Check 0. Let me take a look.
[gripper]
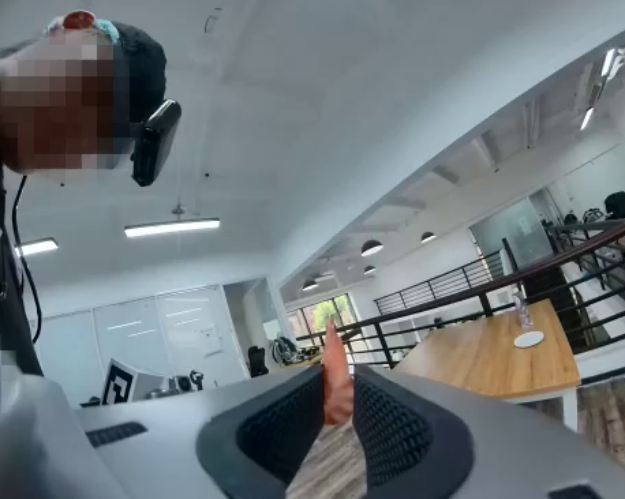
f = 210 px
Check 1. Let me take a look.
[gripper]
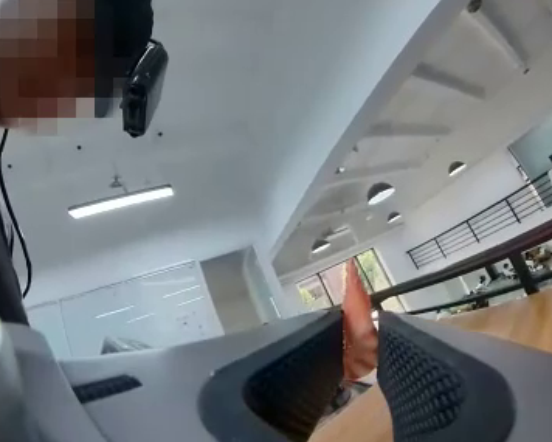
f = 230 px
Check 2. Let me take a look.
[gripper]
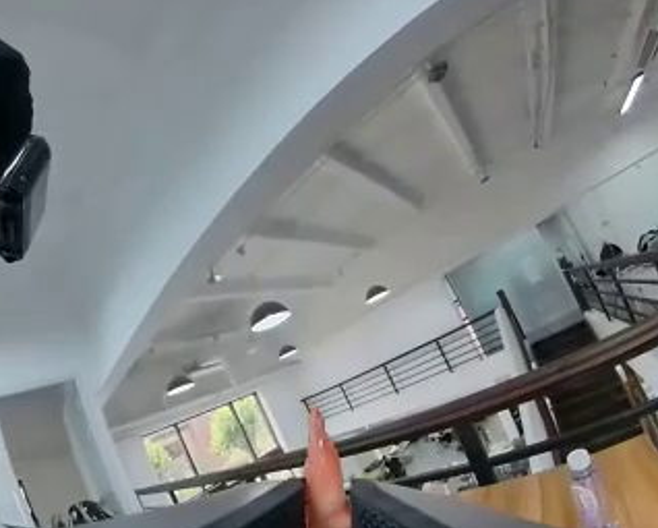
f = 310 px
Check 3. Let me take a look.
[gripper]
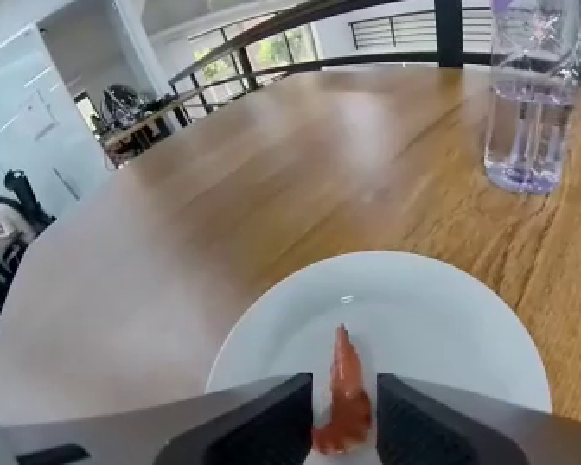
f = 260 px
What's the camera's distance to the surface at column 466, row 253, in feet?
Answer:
0.4 ft
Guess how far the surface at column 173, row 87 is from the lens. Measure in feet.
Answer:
9.5 ft
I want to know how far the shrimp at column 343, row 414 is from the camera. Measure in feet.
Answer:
0.3 ft
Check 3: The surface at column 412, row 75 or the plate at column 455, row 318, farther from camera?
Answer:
the surface at column 412, row 75
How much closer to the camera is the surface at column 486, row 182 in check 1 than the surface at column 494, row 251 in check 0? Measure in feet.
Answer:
2.4 ft
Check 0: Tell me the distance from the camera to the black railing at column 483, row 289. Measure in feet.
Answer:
4.0 ft
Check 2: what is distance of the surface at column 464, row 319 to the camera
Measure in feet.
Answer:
20.1 ft
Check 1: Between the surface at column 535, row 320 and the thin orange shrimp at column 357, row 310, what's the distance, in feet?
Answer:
2.9 ft
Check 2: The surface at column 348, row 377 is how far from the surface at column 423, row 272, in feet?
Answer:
9.5 ft
